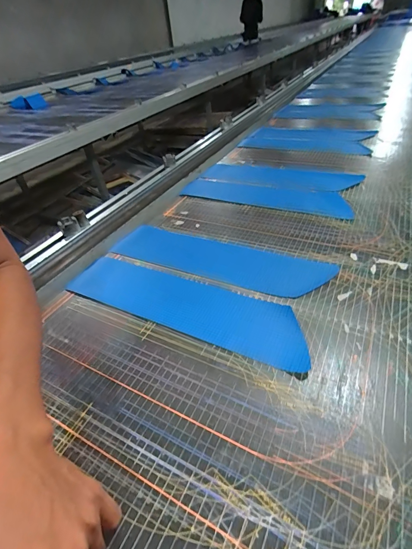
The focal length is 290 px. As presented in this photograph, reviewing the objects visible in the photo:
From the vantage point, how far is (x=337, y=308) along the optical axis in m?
0.425

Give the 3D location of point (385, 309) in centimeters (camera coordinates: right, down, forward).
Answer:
(25.5, 5.0, 41.6)

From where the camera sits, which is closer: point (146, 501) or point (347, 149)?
point (146, 501)

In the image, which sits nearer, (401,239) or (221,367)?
(221,367)

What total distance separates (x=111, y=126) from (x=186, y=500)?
4.821ft

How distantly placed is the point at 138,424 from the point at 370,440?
244mm

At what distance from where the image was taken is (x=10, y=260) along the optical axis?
34.3 centimetres

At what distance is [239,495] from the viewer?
10.64 inches

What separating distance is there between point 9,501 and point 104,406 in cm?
15.0

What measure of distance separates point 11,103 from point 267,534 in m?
2.339

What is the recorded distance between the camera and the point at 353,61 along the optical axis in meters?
1.765

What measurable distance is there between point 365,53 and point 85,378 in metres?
2.222

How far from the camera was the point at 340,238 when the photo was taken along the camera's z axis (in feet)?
1.803

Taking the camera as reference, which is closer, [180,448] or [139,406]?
[180,448]

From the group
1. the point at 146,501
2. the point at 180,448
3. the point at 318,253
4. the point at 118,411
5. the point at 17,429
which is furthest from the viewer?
the point at 318,253

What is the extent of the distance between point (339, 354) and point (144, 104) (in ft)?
5.015

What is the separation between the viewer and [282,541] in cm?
24.4

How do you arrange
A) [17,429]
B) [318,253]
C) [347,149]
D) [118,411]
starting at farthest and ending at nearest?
[347,149] > [318,253] > [118,411] > [17,429]

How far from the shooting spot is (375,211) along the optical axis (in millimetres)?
611

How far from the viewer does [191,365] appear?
0.378 metres

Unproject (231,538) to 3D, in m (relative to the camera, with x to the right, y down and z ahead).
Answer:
(0.022, 0.225, 0.248)

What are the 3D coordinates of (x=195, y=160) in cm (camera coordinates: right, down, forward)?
(-3.2, -34.7, 88.6)

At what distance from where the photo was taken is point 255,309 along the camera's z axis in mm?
444
